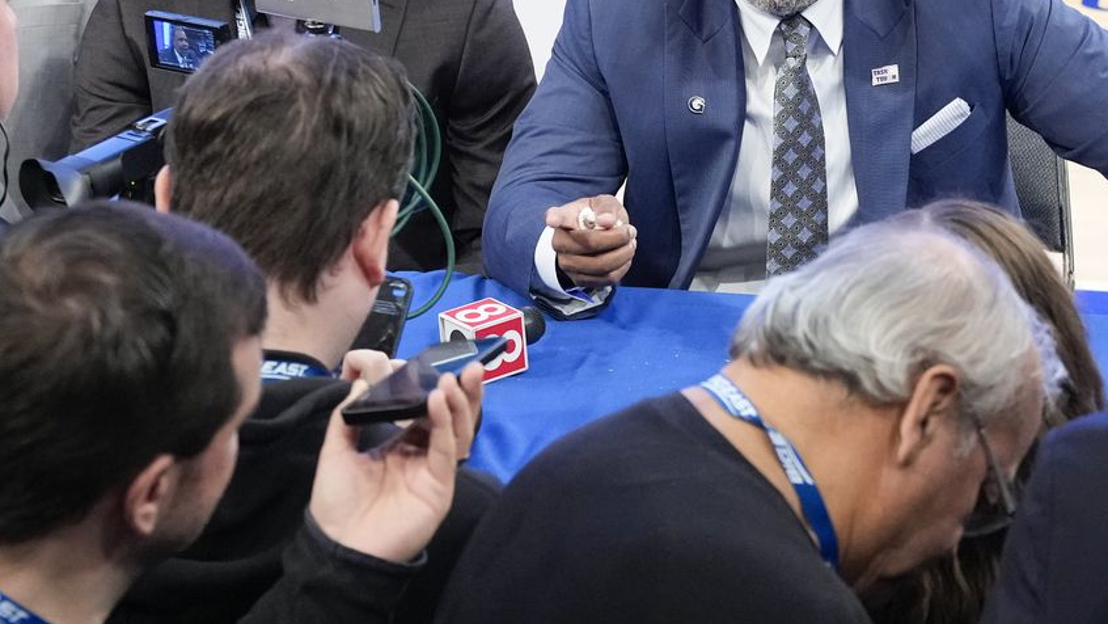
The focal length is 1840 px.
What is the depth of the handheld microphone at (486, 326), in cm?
278.3
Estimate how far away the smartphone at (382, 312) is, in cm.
255.0
